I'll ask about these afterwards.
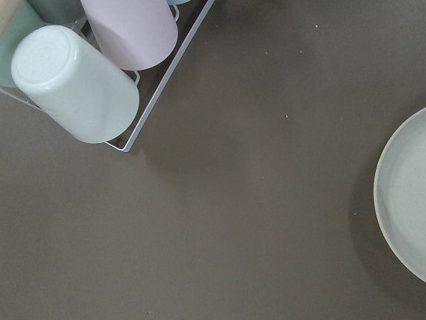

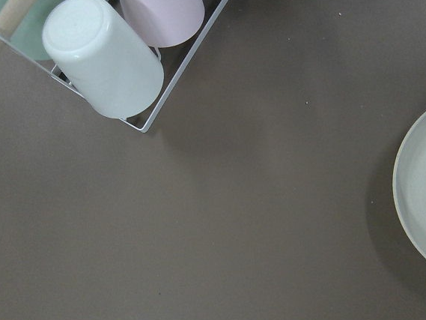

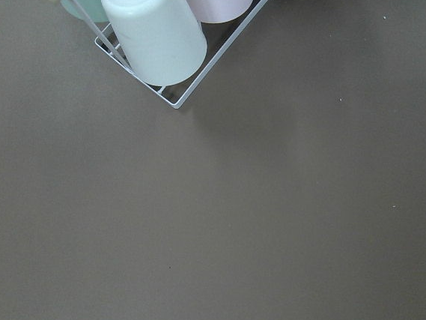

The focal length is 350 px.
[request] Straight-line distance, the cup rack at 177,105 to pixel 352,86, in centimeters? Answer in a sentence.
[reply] I'd say 20.0 cm.
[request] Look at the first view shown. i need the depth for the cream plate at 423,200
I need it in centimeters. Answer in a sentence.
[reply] The depth is 36.0 cm.
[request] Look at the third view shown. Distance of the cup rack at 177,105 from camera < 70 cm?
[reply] yep
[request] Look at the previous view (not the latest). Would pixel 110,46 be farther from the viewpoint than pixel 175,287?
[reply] nope
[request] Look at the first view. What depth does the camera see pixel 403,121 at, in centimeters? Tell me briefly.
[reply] About 37.6 cm from the camera.
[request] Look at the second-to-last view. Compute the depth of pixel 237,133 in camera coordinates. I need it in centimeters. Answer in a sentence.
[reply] It's 39.3 cm away.
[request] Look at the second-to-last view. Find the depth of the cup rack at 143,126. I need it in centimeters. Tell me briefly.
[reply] Estimated at 39.8 cm.
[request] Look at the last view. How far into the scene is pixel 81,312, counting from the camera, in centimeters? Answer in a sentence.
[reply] It's roughly 38.8 cm from the lens.
